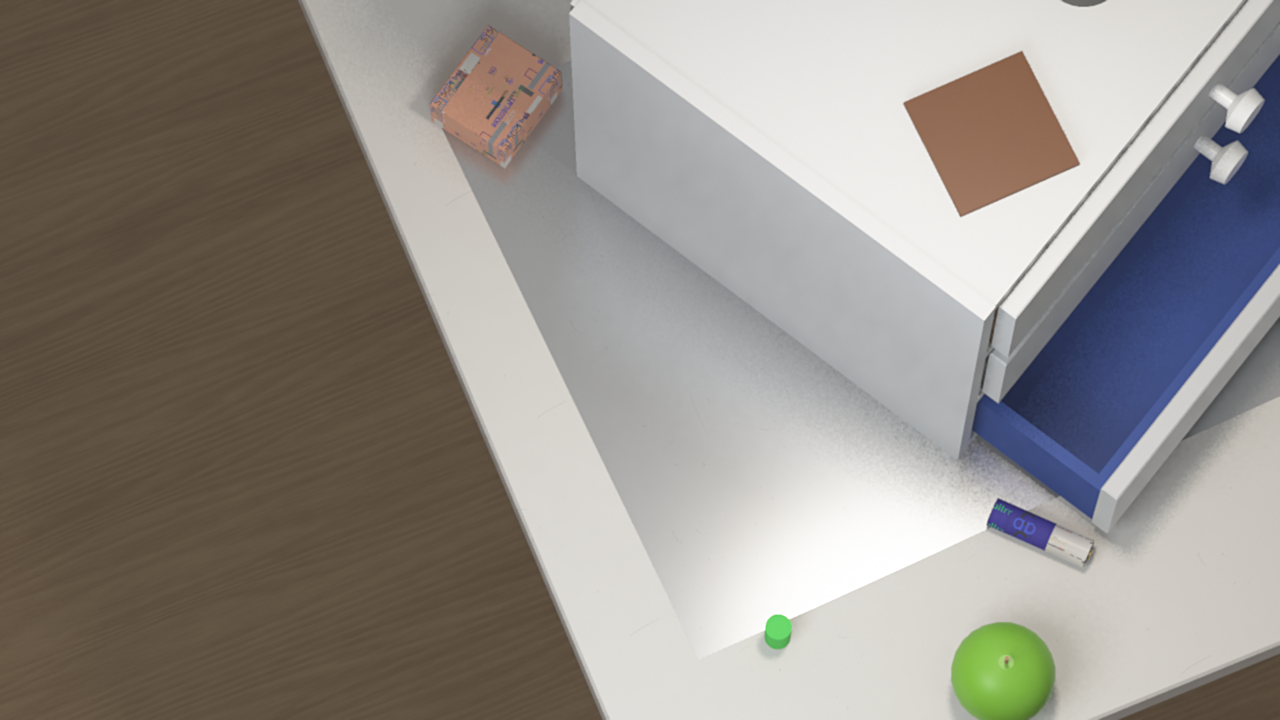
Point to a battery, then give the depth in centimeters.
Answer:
(1040, 532), 318.7 centimeters

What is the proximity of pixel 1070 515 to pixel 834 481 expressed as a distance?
0.481 feet

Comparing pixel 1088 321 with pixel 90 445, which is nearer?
pixel 1088 321

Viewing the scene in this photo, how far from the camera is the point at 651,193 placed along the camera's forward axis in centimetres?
319.6

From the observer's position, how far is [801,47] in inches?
118.22

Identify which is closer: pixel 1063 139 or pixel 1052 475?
pixel 1063 139

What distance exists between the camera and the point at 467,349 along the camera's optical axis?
3.243 meters

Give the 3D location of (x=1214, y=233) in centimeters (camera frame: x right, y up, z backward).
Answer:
(35.8, 7.9, -324.9)

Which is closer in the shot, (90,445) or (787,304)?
(787,304)

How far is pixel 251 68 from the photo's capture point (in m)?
4.118

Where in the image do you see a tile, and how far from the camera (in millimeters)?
(991,134), 2981 millimeters

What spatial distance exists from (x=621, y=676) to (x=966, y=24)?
0.468 m

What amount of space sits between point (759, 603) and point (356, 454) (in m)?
0.882

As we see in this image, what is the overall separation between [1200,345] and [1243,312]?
0.077 metres

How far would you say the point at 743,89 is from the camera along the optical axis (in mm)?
2995

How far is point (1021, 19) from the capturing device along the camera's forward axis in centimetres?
300.7

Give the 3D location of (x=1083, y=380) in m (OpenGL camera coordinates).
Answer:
(0.274, -0.013, -3.221)

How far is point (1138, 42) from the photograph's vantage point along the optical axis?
3.003 meters

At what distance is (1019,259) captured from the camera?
296.4cm
